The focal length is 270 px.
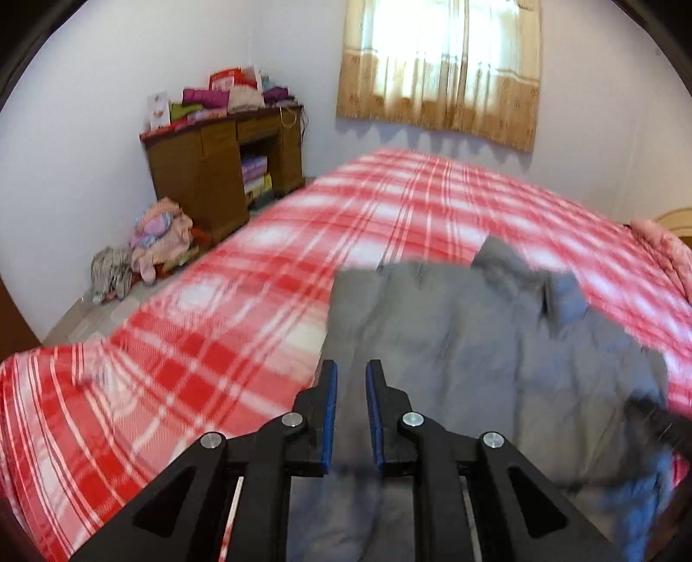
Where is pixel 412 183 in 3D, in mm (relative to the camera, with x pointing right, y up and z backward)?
(176, 309, -665)

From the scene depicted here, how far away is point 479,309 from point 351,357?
0.145 meters

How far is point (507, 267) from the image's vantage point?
30.9 centimetres

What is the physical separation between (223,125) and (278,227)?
123.3 centimetres

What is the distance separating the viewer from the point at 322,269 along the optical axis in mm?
337

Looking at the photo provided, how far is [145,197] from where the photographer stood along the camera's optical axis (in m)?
1.288

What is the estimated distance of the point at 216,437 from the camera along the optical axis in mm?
65

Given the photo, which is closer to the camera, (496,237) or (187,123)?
(496,237)

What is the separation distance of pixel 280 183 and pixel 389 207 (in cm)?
172.4

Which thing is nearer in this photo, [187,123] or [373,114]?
[187,123]

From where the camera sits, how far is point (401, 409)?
8.5 cm

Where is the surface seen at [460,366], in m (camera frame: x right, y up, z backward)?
(0.089, -0.056, -0.193)

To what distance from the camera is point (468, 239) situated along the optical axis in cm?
43.3

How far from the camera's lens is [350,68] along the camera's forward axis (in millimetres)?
1441

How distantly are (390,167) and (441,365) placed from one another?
0.764 metres

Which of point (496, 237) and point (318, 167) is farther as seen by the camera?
point (318, 167)

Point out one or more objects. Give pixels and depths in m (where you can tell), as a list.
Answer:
- curtained window [440, 64]
- brown wooden desk [216, 165]: 1.225 m

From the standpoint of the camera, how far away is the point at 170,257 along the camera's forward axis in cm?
123.7
